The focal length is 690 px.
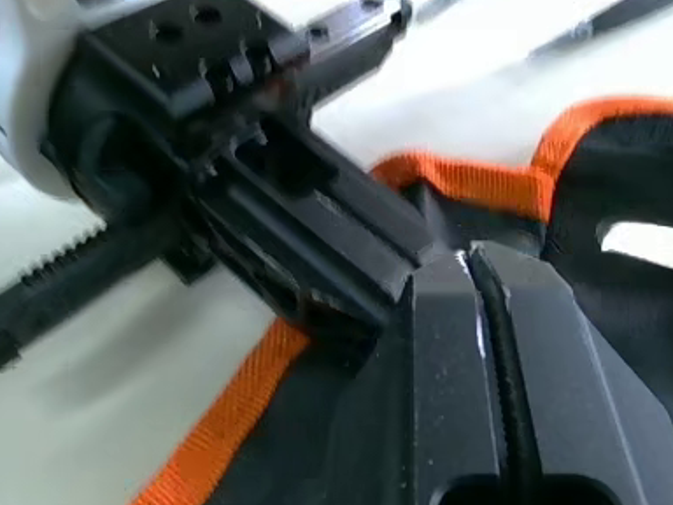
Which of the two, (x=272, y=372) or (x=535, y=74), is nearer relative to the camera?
(x=272, y=372)

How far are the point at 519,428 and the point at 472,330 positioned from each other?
0.012 meters

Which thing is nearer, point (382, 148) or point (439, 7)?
point (382, 148)

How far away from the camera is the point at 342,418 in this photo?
0.067 m

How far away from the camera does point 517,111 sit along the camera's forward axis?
200 mm

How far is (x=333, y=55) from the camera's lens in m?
0.160

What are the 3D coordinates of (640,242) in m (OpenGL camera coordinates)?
(0.073, 0.002, -0.160)

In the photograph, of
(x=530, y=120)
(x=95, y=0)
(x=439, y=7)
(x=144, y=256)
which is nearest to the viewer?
(x=95, y=0)

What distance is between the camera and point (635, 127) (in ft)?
0.579

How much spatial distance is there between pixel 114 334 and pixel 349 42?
93 millimetres

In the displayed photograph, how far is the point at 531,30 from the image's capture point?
22.8 cm

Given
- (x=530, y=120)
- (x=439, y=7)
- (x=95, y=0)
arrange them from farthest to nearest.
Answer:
(x=439, y=7), (x=530, y=120), (x=95, y=0)

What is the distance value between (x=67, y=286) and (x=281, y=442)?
0.054m

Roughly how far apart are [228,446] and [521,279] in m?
0.092

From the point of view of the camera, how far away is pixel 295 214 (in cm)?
14.2

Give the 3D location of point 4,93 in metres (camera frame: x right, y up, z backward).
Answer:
(-0.067, 0.032, -0.144)

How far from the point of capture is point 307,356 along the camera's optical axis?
0.156 metres

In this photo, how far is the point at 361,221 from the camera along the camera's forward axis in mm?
146

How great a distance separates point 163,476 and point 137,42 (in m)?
0.088

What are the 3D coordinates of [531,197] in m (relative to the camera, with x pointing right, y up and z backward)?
(0.048, 0.014, -0.167)

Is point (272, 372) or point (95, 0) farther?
point (272, 372)

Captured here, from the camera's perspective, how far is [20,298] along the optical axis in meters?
0.142
